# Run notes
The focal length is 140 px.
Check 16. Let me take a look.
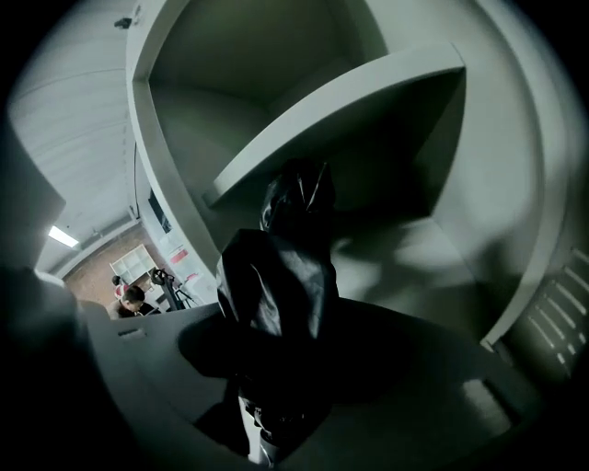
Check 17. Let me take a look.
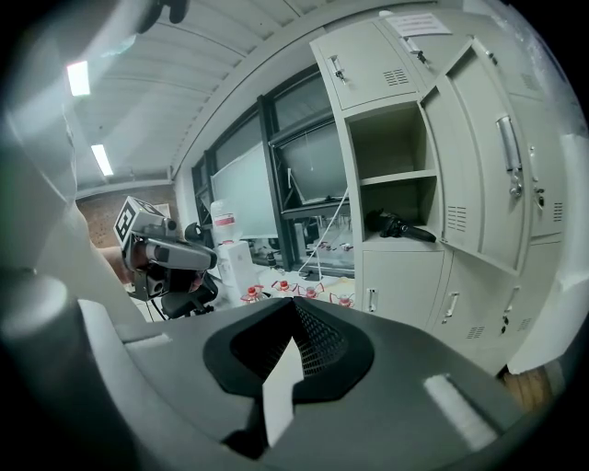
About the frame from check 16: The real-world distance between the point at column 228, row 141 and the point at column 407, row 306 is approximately 15 inches.
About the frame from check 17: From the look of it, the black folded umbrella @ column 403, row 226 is 15 inches from the camera.
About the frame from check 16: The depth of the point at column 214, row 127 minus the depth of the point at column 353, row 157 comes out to -6 inches.
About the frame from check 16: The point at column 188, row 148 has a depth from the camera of 6 inches.
